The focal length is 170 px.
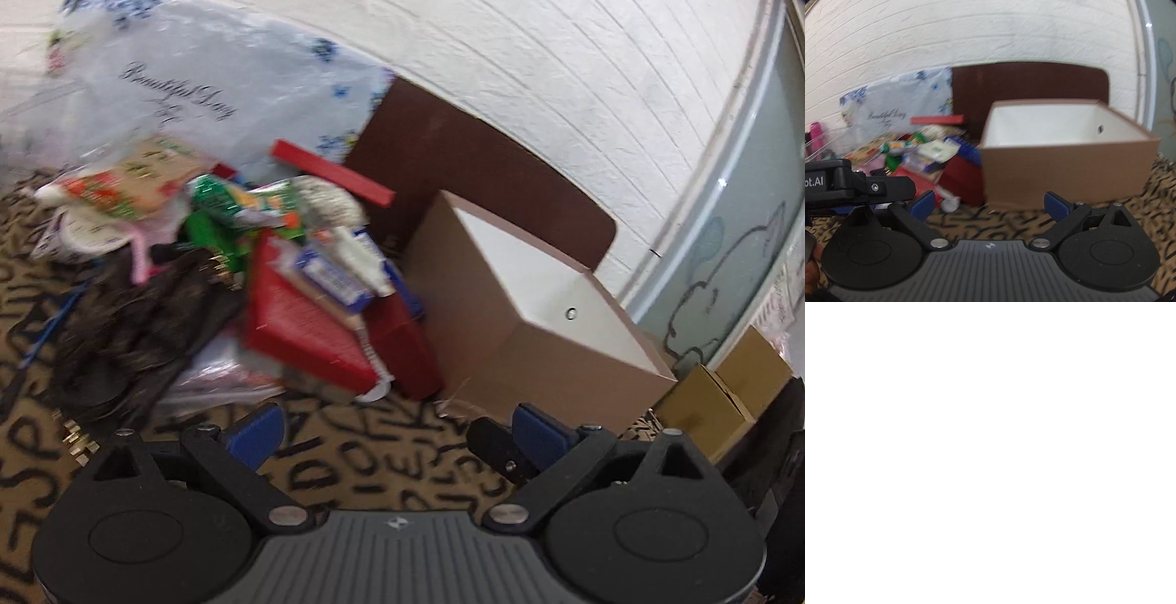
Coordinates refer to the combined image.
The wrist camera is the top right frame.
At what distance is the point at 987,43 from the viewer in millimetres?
437

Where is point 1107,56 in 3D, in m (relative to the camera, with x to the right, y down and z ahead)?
(0.409, -0.334, 0.436)

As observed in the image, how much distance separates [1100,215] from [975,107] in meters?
0.445

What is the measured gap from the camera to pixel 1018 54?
450 mm

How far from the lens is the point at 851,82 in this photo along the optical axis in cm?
44.9

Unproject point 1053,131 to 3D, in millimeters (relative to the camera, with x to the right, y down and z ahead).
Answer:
(171, -58, 460)

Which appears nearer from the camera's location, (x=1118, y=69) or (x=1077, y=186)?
(x=1077, y=186)

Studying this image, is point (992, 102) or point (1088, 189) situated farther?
point (992, 102)

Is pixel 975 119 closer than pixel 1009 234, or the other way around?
pixel 1009 234

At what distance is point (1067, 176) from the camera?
220 millimetres

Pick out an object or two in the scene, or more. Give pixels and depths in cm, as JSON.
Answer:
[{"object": "dark brown board", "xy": [1025, 88], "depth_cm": 45.4}]

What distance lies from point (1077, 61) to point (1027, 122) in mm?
276

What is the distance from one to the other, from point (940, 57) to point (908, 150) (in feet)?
0.985

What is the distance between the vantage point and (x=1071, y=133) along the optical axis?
18.00 inches

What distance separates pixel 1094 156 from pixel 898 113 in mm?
533

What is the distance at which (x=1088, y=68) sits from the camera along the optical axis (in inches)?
16.43

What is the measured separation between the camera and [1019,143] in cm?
48.2

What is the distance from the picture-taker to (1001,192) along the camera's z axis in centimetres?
24.2
